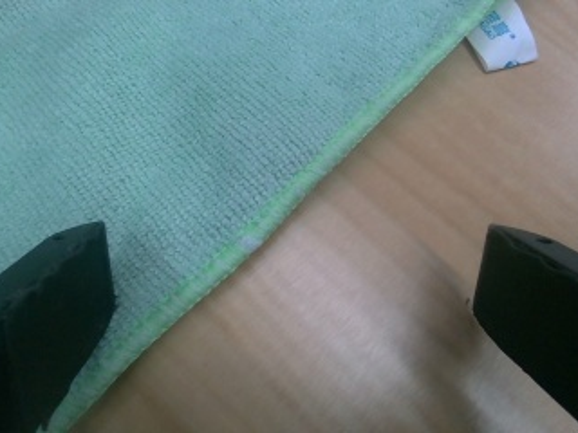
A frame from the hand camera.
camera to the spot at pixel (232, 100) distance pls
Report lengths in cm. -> Around 10.2 cm.
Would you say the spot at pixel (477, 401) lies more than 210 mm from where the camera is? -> Nope.
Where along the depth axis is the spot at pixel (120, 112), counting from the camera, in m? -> It's about 0.098 m away.
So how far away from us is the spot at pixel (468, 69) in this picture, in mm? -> Its depth is about 138 mm.
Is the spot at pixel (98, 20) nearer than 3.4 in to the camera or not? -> Nope.
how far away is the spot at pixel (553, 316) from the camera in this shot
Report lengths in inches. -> The camera is 2.8 in from the spot at pixel (553, 316).
